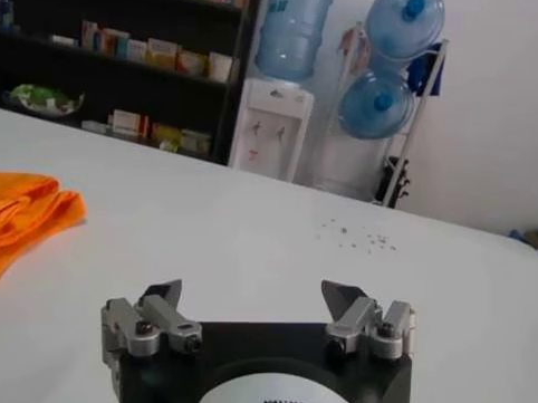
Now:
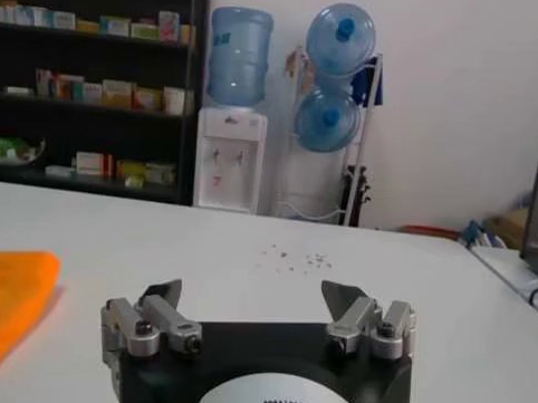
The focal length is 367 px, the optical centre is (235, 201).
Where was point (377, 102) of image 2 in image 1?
[434, 92]
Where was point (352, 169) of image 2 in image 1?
[394, 160]
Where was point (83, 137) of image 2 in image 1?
[122, 96]
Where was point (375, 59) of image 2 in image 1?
[439, 45]
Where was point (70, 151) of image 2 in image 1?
[108, 108]
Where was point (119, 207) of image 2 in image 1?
[167, 161]
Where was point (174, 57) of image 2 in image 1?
[225, 22]
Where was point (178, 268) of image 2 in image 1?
[231, 228]
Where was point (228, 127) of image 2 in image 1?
[272, 101]
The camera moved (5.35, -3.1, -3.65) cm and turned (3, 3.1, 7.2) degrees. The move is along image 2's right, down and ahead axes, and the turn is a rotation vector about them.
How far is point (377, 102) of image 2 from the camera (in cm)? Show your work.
In image 1: (434, 92)
Lens distortion: small
With the camera's turn undone = (434, 92) rotated by (-3, -3.1, -7.2) degrees = (393, 93)
Shift in x = 393 - 377 = 16 px
Pixels from centre = 393 - 235 = 158 px
Depth = (focal length · move right - pixels from centre · move ahead) / shift = (367 · 5.35 - 158 · (-3.65)) / 16 = (1963.45 - (-576.7)) / 16 = 2540.15 / 16 = 158.8 cm
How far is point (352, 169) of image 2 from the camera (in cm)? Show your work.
In image 1: (394, 160)
Lens distortion: small
With the camera's turn undone = (394, 160) rotated by (-3, -3.1, -7.2) degrees = (365, 162)
Shift in x = 365 - 352 = 13 px
Pixels from centre = 365 - 235 = 130 px
Depth = (focal length · move right - pixels from centre · move ahead) / shift = (367 · 5.35 - 130 · (-3.65)) / 13 = (1963.45 - (-474.5)) / 13 = 2437.95 / 13 = 187.5 cm
